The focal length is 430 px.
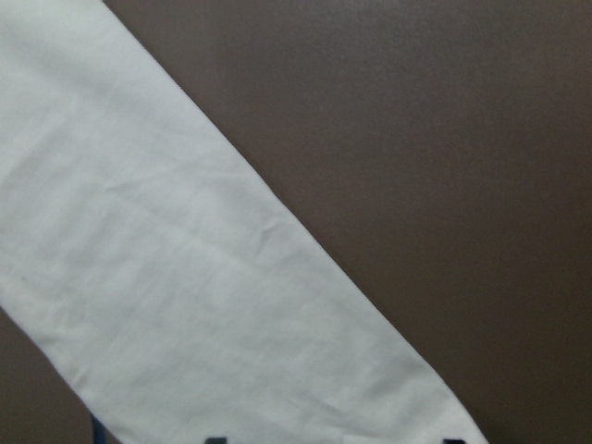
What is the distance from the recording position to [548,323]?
15.5cm

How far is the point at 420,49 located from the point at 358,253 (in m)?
0.083

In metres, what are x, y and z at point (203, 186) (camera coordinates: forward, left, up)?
(0.181, 0.039, 0.014)

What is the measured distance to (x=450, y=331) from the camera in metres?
0.162

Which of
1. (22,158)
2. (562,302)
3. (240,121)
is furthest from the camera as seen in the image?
(22,158)

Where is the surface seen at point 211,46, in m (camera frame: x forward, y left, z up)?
(0.182, 0.036, 0.074)

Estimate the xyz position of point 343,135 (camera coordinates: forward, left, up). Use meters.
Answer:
(0.170, -0.018, 0.034)

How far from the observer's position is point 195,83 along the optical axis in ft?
0.601

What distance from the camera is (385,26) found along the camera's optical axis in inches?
6.58

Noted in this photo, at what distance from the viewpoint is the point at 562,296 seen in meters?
0.154

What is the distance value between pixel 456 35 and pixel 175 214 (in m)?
0.133

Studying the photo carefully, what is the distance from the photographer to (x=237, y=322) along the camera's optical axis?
0.178m

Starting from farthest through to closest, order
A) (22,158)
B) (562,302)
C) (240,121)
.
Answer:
(22,158), (240,121), (562,302)

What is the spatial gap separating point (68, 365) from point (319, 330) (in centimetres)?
11.8

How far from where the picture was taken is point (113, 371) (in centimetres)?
19.1

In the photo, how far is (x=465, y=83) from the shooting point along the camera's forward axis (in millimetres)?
161

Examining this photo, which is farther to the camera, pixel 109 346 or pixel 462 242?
pixel 109 346

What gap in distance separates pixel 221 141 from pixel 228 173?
14mm

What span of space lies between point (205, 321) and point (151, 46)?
0.122 meters

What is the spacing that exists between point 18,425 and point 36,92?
15.8 cm

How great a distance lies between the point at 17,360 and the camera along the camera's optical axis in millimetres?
201

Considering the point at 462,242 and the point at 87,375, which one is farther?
the point at 87,375
